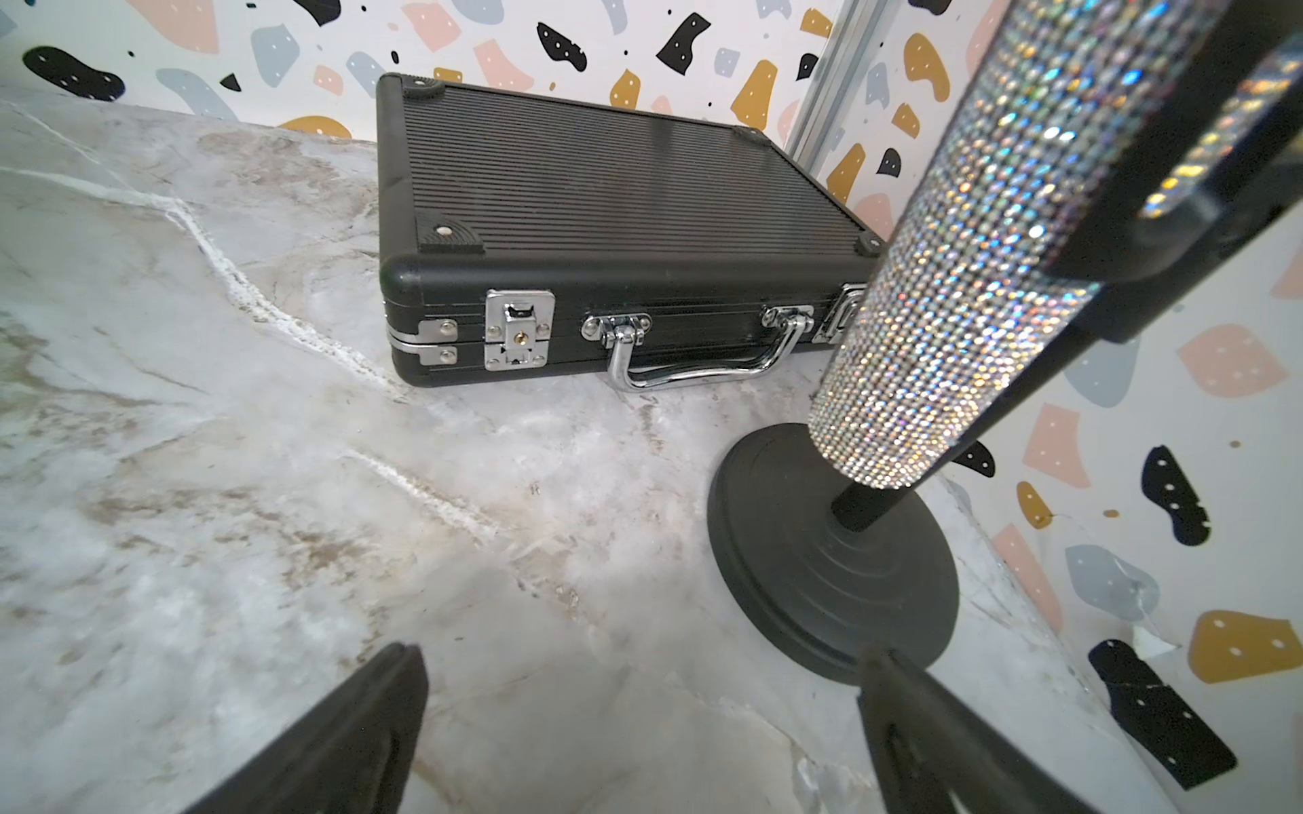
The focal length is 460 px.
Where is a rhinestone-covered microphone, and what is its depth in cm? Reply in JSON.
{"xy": [952, 282], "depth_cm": 9.5}
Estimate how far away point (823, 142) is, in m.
0.442
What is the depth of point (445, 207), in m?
0.201
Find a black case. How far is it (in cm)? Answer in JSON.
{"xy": [619, 204], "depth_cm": 24.1}
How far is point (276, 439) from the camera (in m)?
0.182
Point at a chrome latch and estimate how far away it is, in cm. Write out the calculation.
Location: (518, 330)
Opposite edges: (484, 330), (551, 331)
Size in the image = √((551 - 484)² + (331 - 330)²) = 67 px
Physical size ≈ 2.8 cm
Depth = focal length · physical size / size in the image = 460 · 2.8 / 67 = 19.2 cm
